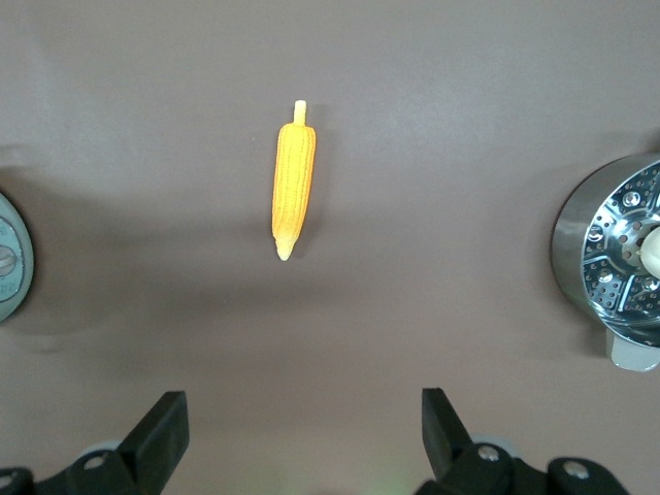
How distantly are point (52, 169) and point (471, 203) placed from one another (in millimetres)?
599

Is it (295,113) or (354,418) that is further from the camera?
(354,418)

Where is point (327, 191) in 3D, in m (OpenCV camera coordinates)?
(-0.007, -0.080, 0.554)

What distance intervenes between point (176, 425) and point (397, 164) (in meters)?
0.46

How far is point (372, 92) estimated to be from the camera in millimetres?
522

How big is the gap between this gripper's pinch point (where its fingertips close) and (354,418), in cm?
50.6

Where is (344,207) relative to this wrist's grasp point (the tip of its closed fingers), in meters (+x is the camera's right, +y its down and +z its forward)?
(0.028, -0.117, 0.393)

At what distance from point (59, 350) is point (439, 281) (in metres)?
0.61

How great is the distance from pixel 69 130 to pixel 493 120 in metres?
0.58

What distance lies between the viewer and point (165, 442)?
13.0cm

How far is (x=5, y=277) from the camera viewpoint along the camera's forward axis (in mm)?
530

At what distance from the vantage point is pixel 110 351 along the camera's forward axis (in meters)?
0.63

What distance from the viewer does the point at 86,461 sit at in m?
0.10

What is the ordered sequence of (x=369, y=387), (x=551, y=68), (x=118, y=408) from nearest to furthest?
(x=551, y=68), (x=369, y=387), (x=118, y=408)

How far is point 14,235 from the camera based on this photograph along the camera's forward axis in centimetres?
54.3

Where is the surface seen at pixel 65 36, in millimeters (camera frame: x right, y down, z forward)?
(-361, -287, 535)

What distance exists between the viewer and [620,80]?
0.50 meters

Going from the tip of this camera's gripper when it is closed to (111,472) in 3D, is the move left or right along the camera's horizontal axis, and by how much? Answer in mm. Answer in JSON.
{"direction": "left", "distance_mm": 44}

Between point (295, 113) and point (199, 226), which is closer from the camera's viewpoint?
point (295, 113)

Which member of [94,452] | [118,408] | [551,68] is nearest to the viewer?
[94,452]

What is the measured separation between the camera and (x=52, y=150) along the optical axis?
1.861 feet

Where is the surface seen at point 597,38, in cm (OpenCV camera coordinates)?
(32.8, -26.0, 48.9)

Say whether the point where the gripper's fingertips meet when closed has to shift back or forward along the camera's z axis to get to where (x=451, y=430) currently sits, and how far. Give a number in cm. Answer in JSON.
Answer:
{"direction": "back", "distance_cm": 4.5}

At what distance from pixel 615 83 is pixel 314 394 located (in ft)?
1.95

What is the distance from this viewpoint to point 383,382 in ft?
1.99

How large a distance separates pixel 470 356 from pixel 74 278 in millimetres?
612

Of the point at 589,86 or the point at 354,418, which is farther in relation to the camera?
the point at 354,418
